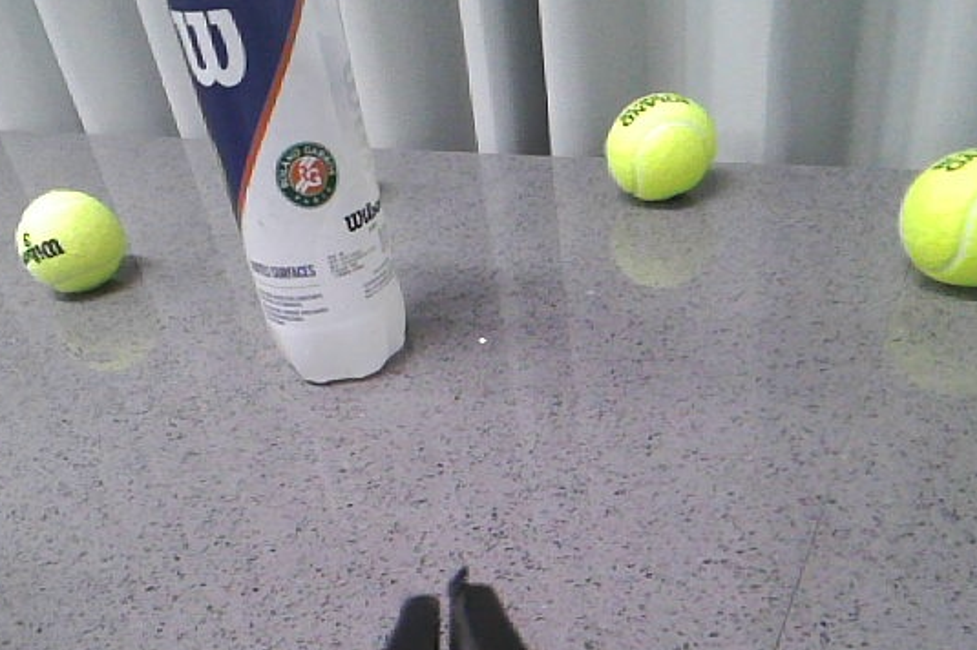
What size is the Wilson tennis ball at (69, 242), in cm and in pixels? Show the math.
True size ≈ 6.5 cm
Edges: (46, 284), (94, 198)
Size in the image = √((94 − 46)² + (284 − 198)²) = 98 px
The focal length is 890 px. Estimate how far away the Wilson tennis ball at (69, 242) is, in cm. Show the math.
Depth = focal length × true size ÷ size in the image = 890 × 6.5 ÷ 98 = 59.0 cm
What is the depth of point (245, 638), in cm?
32.8
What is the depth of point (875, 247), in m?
0.485
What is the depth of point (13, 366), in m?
0.543
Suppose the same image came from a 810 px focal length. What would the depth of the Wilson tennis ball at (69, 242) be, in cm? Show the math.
Depth = focal length × true size ÷ size in the image = 810 × 6.5 ÷ 98 = 53.7 cm
